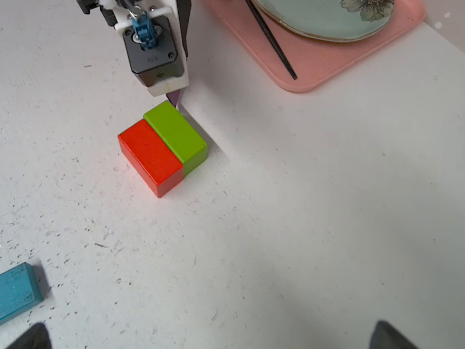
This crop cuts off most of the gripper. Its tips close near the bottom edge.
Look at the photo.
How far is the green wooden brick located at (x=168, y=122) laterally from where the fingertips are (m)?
Should be 0.043 meters to the left.
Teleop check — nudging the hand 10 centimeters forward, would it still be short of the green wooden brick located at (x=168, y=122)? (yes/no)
Yes.
